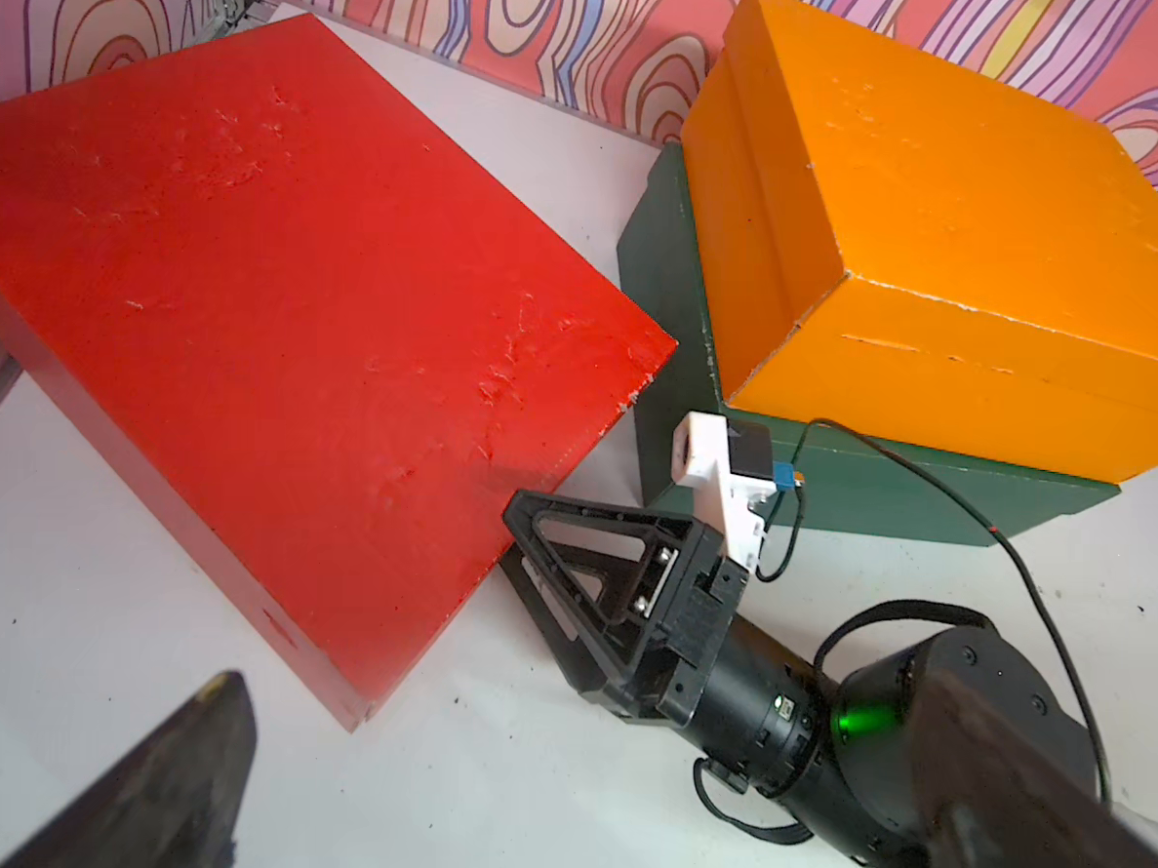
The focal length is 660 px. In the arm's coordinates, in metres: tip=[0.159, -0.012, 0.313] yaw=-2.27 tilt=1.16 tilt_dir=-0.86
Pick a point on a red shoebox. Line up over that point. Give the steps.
Red shoebox: pixel (309, 327)
Where the gripper would land: (347, 836)
Gap right in the picture ≈ -0.069 m
Gap up in the picture ≈ 0.191 m
Picture right, in the arm's axes = (cos(yaw), sin(yaw)) = (cos(-2.27), sin(-2.27)) = (-0.644, -0.765)
Picture up, in the arm's axes = (-sin(yaw), cos(yaw)) = (0.765, -0.644)
Move = gap right × picture right + gap up × picture up = -0.069 × (-0.644, -0.765) + 0.191 × (0.765, -0.644) = (0.191, -0.070) m
New position = tip + move = (0.159, -0.012) + (0.191, -0.070) = (0.350, -0.082) m
Distance to move = √(0.191² + (-0.070)²) = 0.203 m
Already lined up (within 0.02 m)? 0.203 ≥ 0.02, so no
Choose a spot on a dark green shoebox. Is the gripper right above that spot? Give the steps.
Dark green shoebox: pixel (869, 497)
Where the gripper would land: (347, 836)
Gap right in the picture ≈ 0.315 m
Gap up in the picture ≈ 0.186 m
Picture right, in the arm's axes = (cos(yaw), sin(yaw)) = (cos(-2.27), sin(-2.27)) = (-0.644, -0.765)
Picture up, in the arm's axes = (-sin(yaw), cos(yaw)) = (0.765, -0.644)
Move = gap right × picture right + gap up × picture up = 0.315 × (-0.644, -0.765) + 0.186 × (0.765, -0.644) = (-0.061, -0.361) m
New position = tip + move = (0.159, -0.012) + (-0.061, -0.361) = (0.098, -0.373) m
Distance to move = √((-0.061)² + (-0.361)²) = 0.366 m
Lined up (within 0.02 m)? 0.366 ≥ 0.02, so no
